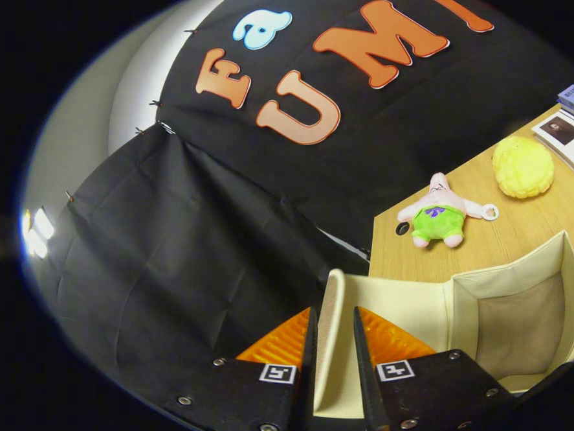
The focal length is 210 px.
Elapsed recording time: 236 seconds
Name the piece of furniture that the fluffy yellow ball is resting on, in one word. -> Table
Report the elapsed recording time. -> 236 seconds
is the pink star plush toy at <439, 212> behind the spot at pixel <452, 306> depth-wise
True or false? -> True
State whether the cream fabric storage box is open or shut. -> The cream fabric box is open.
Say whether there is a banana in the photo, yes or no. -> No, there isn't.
